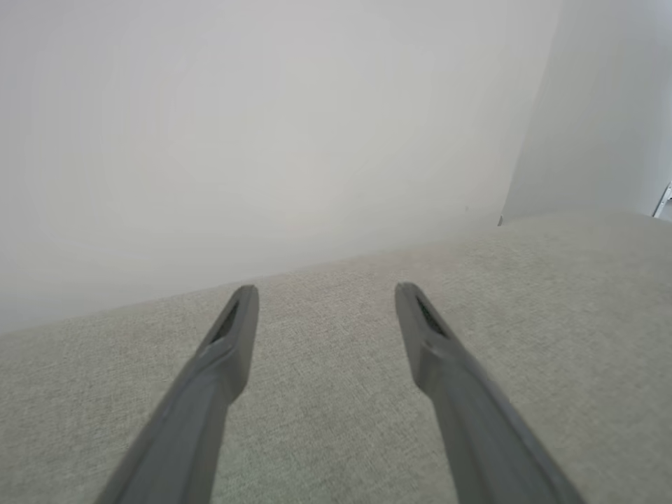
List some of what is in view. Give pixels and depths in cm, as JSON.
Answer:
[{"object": "plain white wall", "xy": [162, 140], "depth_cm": 34.0}]

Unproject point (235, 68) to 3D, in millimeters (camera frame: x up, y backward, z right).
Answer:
(186, -341, -102)

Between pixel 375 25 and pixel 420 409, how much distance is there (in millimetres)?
402

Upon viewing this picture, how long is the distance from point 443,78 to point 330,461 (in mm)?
482

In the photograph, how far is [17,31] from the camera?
24.9 centimetres

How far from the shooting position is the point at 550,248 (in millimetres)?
352

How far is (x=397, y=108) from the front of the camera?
0.458 m

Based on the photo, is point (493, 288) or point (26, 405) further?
point (493, 288)

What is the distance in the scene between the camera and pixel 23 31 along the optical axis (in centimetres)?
25.0

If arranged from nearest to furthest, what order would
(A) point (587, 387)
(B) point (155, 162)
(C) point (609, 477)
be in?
(C) point (609, 477) < (A) point (587, 387) < (B) point (155, 162)

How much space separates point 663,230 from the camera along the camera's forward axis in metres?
0.418

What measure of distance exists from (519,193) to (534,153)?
78 millimetres

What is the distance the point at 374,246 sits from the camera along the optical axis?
551 millimetres

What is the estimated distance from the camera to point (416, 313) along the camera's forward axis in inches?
3.58

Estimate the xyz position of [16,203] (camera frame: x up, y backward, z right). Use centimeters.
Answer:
(4.5, -30.4, -29.5)

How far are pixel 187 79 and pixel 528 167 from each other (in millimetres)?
603

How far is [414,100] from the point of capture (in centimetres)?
46.5

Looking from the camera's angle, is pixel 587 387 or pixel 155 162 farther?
pixel 155 162
